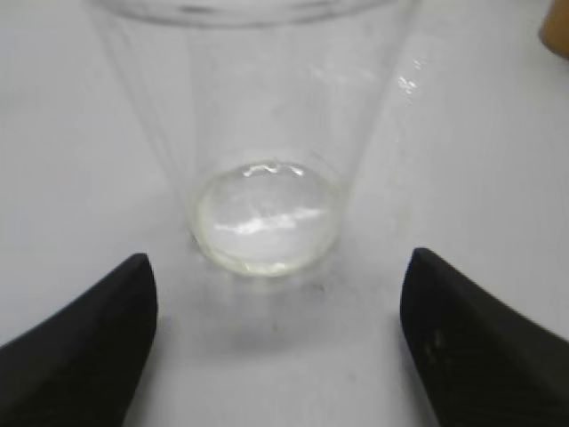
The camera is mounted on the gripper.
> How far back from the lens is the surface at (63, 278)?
About 0.14 m.
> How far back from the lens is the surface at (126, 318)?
About 0.10 m.
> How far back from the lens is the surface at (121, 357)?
About 0.10 m.
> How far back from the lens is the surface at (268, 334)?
About 0.12 m.
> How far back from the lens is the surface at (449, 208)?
About 0.15 m.
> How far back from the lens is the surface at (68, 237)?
About 0.15 m.
